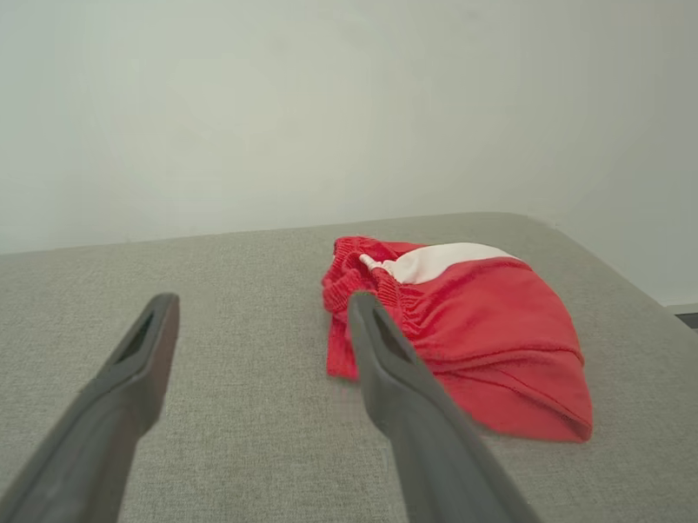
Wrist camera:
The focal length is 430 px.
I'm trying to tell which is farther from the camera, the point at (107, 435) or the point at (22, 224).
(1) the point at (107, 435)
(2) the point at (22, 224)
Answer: (2) the point at (22, 224)
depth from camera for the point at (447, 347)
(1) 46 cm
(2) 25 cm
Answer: (2) 25 cm
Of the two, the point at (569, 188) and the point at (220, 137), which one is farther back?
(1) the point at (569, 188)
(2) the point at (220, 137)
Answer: (1) the point at (569, 188)
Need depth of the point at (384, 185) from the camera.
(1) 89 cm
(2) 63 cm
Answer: (2) 63 cm
